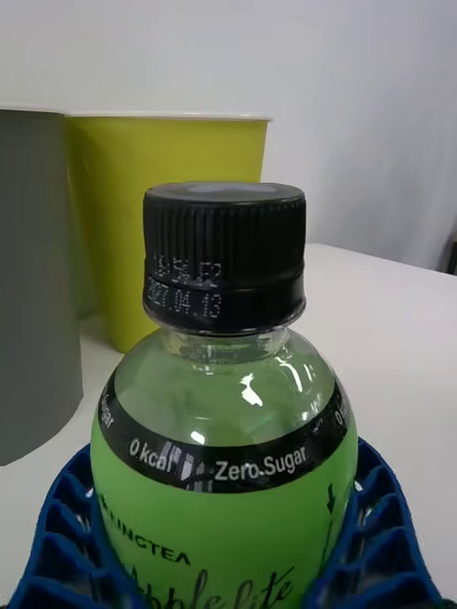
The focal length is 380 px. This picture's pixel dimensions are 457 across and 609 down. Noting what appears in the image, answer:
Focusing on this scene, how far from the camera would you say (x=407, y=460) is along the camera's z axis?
27.2 cm

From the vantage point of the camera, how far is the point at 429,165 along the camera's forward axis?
977 mm

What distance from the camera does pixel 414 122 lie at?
33.77 inches

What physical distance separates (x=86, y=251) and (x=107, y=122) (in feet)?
0.434

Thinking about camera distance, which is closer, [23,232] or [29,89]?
[23,232]

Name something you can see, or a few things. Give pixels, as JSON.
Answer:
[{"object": "PET bottle", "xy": [226, 466]}]

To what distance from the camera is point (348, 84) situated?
67.7 cm

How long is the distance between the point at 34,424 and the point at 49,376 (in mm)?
36

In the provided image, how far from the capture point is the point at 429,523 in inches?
8.96

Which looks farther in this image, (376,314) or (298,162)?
(298,162)

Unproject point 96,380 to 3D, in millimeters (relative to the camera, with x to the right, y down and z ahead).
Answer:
(-124, 70, 355)

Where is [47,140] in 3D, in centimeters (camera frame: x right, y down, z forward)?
(-10.7, -9.9, 22.1)

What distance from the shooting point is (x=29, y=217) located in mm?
218

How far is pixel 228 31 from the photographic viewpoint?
0.489 metres

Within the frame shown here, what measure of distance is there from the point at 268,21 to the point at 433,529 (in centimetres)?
61.9

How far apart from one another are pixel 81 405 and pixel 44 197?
0.178 metres

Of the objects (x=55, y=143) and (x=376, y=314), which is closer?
(x=55, y=143)

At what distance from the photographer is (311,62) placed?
0.601m
